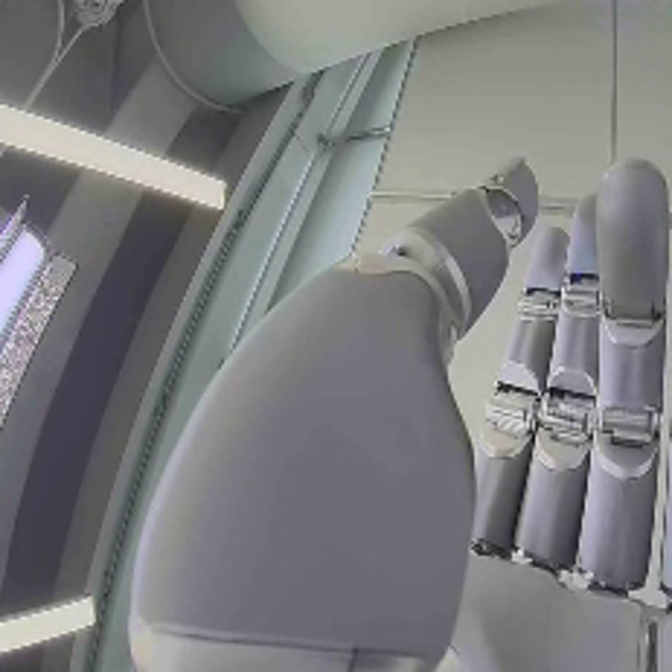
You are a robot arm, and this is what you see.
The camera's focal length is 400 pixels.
Of pixel [469, 10] and pixel [251, 114], which lies nearer to the camera? Answer in JSON.
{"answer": "pixel [469, 10]"}
Of pixel [530, 144] and pixel [426, 161], which lies nearer to the camera? Answer in JSON.
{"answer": "pixel [530, 144]"}
Of pixel [501, 80] and pixel [298, 129], which lies nearer to the camera? Answer in JSON.
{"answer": "pixel [501, 80]"}
